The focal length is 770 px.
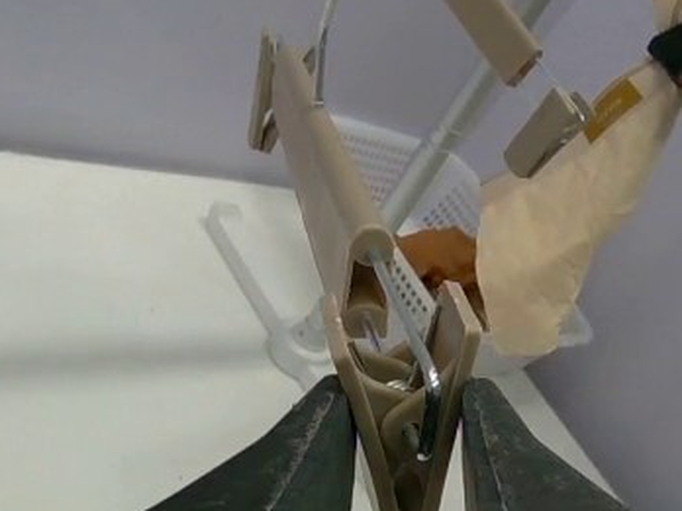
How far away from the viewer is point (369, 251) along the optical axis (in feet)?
0.516

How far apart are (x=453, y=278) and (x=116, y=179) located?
1.216 ft

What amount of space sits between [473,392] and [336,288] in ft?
0.150

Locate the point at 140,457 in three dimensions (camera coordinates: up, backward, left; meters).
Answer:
(-0.144, -0.557, 0.141)

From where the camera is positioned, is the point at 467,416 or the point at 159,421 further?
the point at 159,421

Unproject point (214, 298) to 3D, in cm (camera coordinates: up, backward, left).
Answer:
(-4.1, -73.0, 11.5)

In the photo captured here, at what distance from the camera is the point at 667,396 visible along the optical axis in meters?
0.837

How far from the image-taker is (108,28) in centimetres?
70.6

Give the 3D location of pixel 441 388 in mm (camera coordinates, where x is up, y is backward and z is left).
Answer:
(-24, -138, -19)

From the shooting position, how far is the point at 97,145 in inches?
31.26

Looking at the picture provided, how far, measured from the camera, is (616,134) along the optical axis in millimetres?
614

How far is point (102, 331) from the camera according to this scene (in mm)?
631

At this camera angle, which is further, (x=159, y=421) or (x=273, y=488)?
(x=159, y=421)

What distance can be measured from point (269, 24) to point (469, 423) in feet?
2.334

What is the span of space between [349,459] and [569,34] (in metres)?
0.914

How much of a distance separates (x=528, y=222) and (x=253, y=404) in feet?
0.923

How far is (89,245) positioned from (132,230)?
0.054 meters

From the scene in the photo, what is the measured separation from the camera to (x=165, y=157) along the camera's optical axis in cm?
84.4

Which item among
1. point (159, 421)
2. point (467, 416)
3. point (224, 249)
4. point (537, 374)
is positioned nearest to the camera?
point (467, 416)

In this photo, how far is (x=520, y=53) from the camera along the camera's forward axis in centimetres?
43.4

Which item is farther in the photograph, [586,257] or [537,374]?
[537,374]

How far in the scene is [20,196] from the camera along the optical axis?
70.2cm

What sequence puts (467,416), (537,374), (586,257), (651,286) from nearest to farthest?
(467,416)
(586,257)
(651,286)
(537,374)
